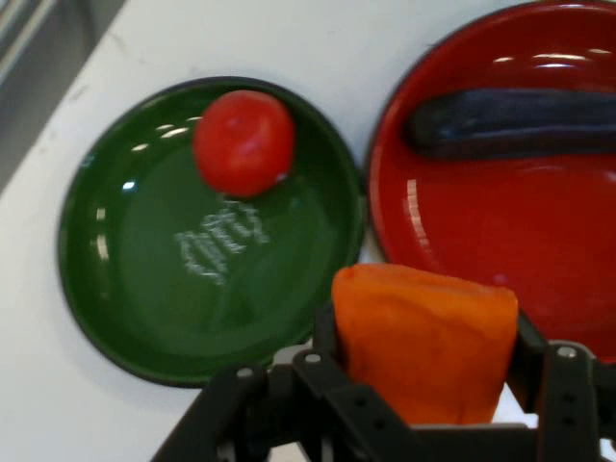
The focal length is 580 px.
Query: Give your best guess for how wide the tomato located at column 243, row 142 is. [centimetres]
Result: 6.9 centimetres
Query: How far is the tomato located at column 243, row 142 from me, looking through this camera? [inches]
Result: 15.1 inches
